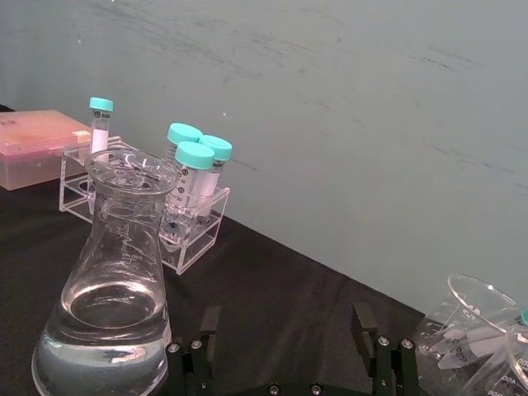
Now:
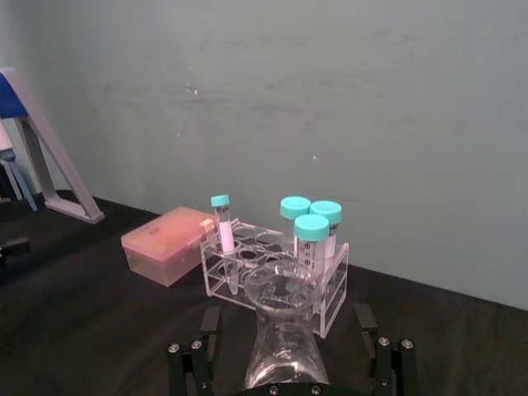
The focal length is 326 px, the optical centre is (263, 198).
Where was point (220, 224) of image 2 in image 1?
[95, 131]
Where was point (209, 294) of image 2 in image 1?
[61, 208]
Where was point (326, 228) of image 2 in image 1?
[209, 159]
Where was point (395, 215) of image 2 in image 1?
[284, 191]
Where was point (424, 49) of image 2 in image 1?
[351, 39]
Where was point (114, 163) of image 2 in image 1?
out of view
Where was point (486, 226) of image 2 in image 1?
[355, 219]
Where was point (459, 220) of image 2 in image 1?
[336, 209]
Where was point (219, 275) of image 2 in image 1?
[79, 188]
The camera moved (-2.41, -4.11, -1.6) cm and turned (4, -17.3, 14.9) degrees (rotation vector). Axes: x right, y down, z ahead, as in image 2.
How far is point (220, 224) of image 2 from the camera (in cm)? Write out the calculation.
Same point in image 1: (95, 131)
Lens distortion: small
Without the rotation = (95, 131) rotated by (-4, 17.3, -14.9) degrees = (198, 188)
Shift in y = 188 - 224 = -36 px
Pixels from centre = 188 - 198 = -10 px
Depth = (focal length × move down - pixels from centre × move ahead) / shift = (326 × (-4.11) - (-10) × (-1.6)) / (-36) = (-1339.86 - 16) / (-36) = -1355.86 / (-36) = 37.7 cm
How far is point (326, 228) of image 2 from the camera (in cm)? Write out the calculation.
Same point in image 1: (209, 159)
Lens distortion: small
Without the rotation = (209, 159) rotated by (-4, 17.3, -14.9) degrees = (302, 184)
Shift in y = 184 - 228 = -44 px
Pixels from centre = 184 - 198 = -14 px
Depth = (focal length × move down - pixels from centre × move ahead) / shift = (326 × (-4.11) - (-14) × (-1.6)) / (-44) = (-1339.86 - 22.4) / (-44) = -1362.26 / (-44) = 31.0 cm
